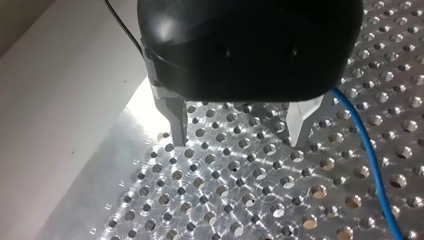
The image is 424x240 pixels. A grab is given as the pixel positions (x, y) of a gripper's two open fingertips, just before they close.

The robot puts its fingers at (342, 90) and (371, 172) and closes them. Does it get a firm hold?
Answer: Yes

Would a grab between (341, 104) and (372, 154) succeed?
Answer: Yes

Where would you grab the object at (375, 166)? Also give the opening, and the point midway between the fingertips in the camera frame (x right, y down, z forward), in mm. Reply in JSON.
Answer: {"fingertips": [[330, 120], [374, 146]], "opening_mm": 33, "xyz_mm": [88, 2, 199]}

